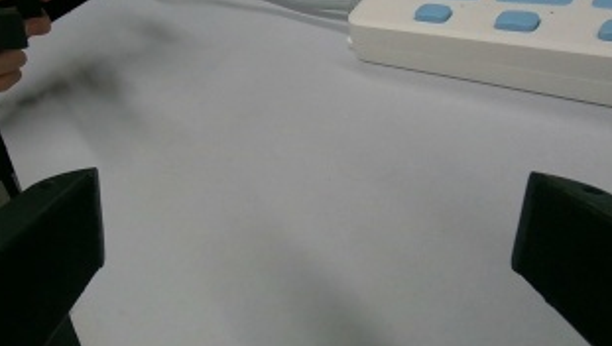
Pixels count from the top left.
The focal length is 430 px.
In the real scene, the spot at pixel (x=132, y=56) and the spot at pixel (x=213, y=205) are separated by 21.6 cm, point to point.
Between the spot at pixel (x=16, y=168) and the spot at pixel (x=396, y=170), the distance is 28.6 cm.
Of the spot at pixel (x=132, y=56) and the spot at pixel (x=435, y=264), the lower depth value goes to the spot at pixel (x=435, y=264).
